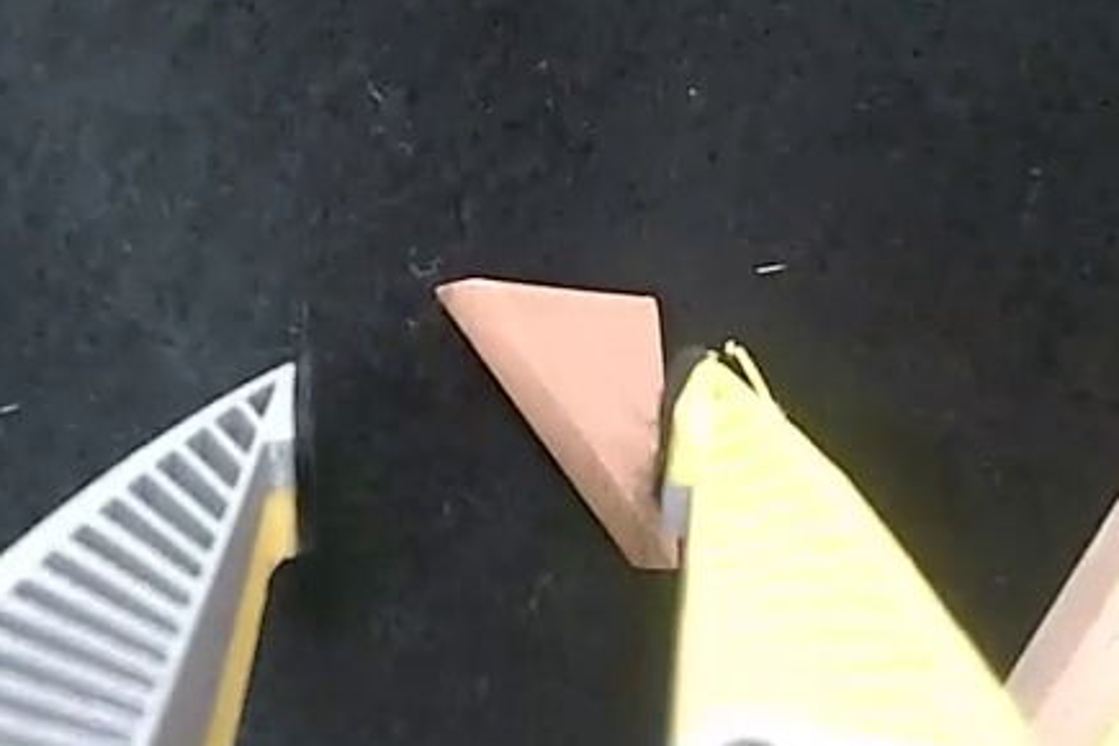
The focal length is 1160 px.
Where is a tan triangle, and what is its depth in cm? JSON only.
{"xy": [567, 382], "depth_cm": 16.5}
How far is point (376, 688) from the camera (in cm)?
16.7
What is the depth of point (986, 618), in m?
0.17
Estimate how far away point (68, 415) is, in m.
0.17
